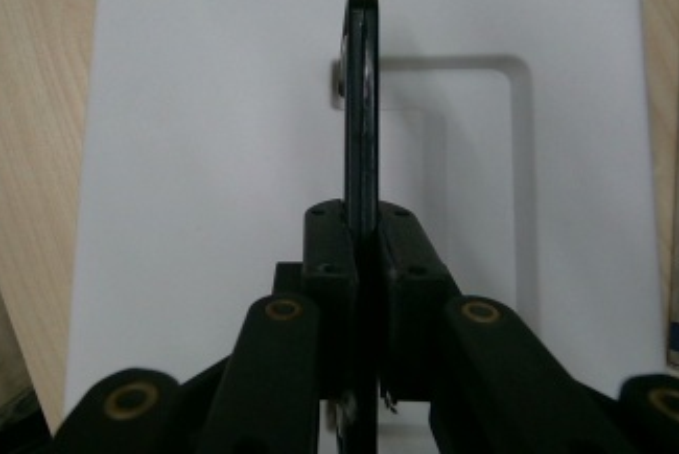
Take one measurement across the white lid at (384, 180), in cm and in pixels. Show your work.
Physical size ≈ 17.6 cm
Opposite edges: (82, 180), (650, 180)
Size in the image = 650 - 82 = 568 px
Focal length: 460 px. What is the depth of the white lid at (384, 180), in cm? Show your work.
Distance from the camera = focal length · physical size / size in the image = 460 · 17.6 / 568 = 14.3 cm
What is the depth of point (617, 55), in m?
0.13
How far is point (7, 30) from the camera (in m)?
0.19
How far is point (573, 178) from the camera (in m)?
0.14
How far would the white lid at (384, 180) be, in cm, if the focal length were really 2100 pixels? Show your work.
Distance from the camera = focal length · physical size / size in the image = 2100 · 17.6 / 568 = 65.1 cm
